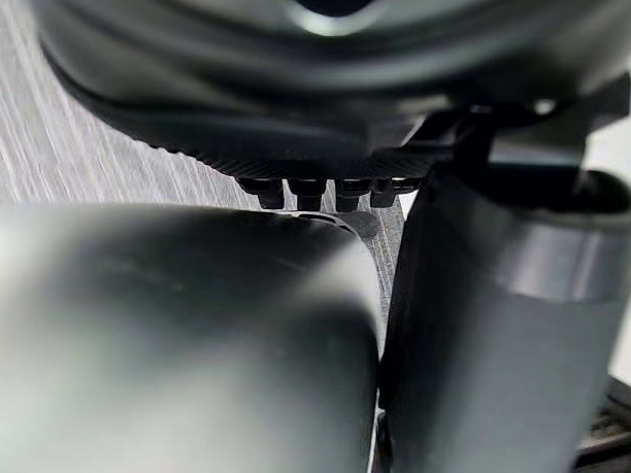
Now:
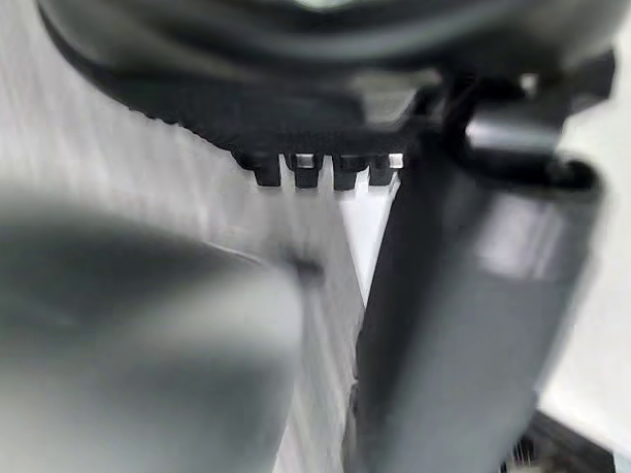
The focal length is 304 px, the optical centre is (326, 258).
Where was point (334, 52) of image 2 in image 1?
moved
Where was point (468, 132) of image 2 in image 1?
moved
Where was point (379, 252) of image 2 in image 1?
on the gripper
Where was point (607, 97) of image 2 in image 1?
moved
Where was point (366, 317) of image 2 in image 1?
on the gripper
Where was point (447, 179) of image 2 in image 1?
on the gripper
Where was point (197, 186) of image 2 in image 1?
hidden
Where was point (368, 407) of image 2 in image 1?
on the gripper
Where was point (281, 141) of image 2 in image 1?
on the gripper
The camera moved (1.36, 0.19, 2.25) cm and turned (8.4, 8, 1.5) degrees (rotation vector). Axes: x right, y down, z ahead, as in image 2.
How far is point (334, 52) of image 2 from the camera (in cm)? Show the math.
Match in image 1: it moved, so can't triangulate
Estimated depth ≈ 3.9 cm
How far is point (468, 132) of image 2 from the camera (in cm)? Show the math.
Match in image 1: it moved, so can't triangulate
Estimated depth ≈ 4.0 cm
